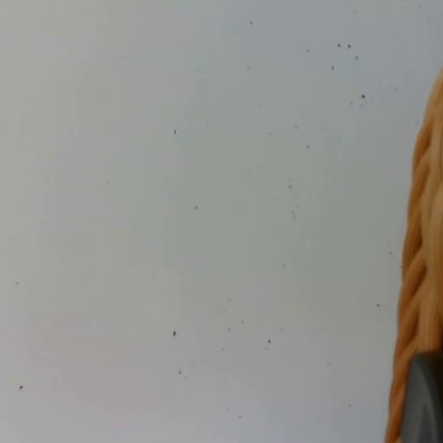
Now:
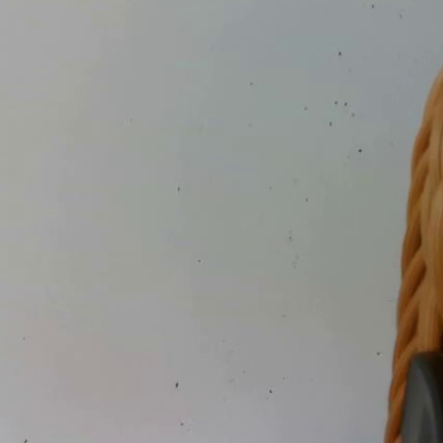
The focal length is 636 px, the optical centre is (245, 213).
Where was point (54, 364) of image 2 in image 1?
[48, 310]
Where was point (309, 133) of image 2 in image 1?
[311, 78]
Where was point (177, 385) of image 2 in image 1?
[173, 333]
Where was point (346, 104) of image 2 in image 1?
[351, 48]
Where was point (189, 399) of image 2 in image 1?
[186, 348]
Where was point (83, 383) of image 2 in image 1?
[78, 330]
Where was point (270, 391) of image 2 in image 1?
[268, 341]
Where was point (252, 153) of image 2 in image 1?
[252, 98]
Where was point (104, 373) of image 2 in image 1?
[99, 321]
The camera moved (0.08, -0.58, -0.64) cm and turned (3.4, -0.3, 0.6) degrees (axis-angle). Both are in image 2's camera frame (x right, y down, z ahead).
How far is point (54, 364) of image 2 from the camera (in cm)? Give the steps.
Same point in image 1: (48, 310)
Lens distortion: small
Without the rotation = (48, 310) rotated by (-3.4, 0.3, -0.6) degrees = (51, 351)
Shift in y = 351 - 364 = -13 px
Pixels from centre = 351 - 213 = 138 px
Depth = (focal length · move down - pixels from centre · move ahead) / shift = (636 · (-0.58) - 138 · (-0.64)) / (-13) = (-368.88 - (-88.32)) / (-13) = -280.56 / (-13) = 21.6 cm
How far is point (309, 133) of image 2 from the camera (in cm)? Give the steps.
Same point in image 1: (311, 78)
Lens distortion: small
Without the rotation = (311, 78) rotated by (-3.4, 0.3, -0.6) degrees = (312, 116)
Shift in y = 116 - 133 = -17 px
Pixels from centre = 116 - 213 = -97 px
Depth = (focal length · move down - pixels from centre · move ahead) / shift = (636 · (-0.58) - (-97) · (-0.64)) / (-17) = (-368.88 - 62.08) / (-17) = -430.96 / (-17) = 25.4 cm
